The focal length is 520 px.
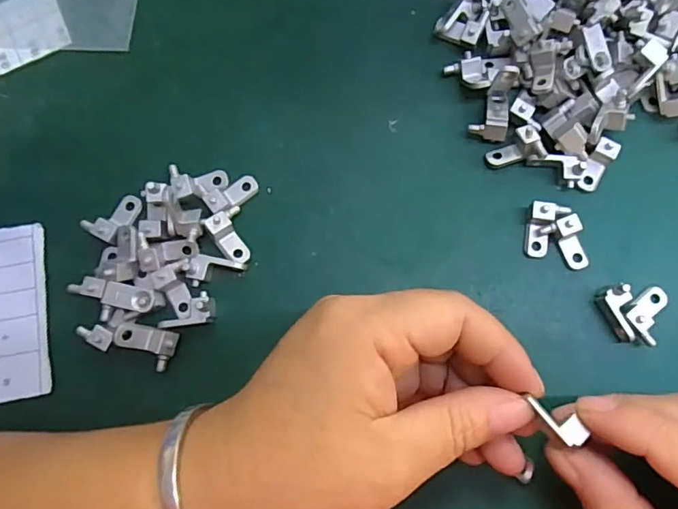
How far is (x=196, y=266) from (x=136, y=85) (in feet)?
0.319

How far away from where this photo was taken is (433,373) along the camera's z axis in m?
0.195

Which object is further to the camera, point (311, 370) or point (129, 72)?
point (129, 72)

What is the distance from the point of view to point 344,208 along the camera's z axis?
0.788 feet

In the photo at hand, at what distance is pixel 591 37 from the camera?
0.219 meters

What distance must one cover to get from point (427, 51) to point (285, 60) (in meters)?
0.070

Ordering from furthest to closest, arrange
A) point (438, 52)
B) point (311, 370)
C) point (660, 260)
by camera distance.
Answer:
point (438, 52)
point (660, 260)
point (311, 370)

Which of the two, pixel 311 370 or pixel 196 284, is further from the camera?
pixel 196 284

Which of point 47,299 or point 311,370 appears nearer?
point 311,370

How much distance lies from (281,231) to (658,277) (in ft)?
0.554

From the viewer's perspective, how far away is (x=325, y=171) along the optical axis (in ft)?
0.802

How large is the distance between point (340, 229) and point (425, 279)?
1.79 inches

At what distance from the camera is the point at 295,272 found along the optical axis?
0.238m

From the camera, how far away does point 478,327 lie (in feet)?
0.548

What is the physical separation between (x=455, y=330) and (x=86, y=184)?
183 millimetres

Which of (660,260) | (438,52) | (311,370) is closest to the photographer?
(311,370)

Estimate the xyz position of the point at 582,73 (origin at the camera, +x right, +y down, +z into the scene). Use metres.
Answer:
(0.110, -0.082, 0.224)

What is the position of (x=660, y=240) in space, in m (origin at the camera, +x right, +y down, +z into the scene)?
(0.144, -0.006, 0.223)

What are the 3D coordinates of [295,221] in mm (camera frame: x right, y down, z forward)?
(-20, -15, 240)

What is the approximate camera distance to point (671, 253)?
0.725ft

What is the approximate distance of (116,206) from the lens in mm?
244

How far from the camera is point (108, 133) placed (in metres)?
0.253

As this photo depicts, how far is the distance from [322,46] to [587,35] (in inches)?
4.87
